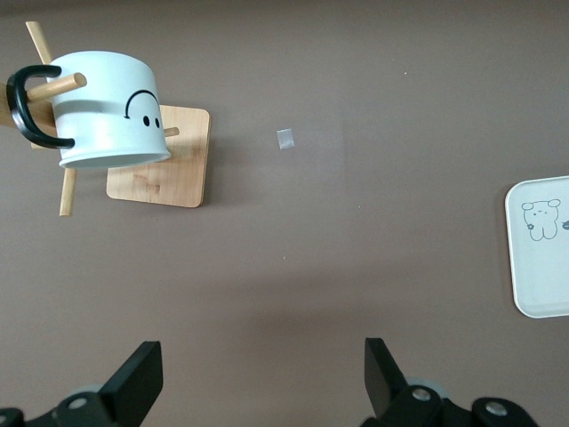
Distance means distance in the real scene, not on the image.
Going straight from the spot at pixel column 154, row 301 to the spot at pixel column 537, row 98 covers 70.4 cm.
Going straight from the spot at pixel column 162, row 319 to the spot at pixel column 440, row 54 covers 63.0 cm.
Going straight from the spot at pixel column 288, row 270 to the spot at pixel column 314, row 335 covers 11.7 cm.
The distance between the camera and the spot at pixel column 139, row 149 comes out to 29.5 cm.
